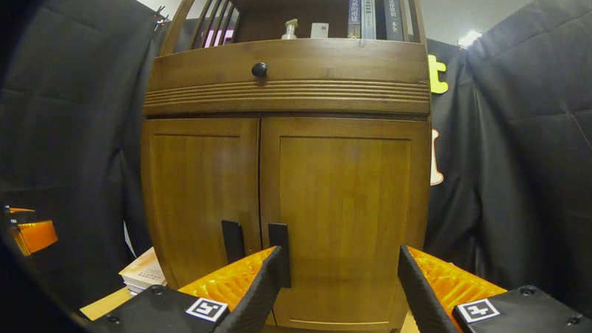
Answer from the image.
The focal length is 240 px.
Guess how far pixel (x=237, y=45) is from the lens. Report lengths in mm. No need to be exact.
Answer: 382
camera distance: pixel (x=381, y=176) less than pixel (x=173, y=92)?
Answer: yes
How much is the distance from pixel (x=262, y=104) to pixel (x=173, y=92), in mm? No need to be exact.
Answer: 198
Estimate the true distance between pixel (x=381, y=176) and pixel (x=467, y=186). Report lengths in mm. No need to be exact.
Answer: 858
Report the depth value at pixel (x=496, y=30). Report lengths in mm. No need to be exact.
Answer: 617
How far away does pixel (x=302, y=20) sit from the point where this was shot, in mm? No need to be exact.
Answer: 704
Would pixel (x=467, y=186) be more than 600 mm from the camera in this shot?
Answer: yes
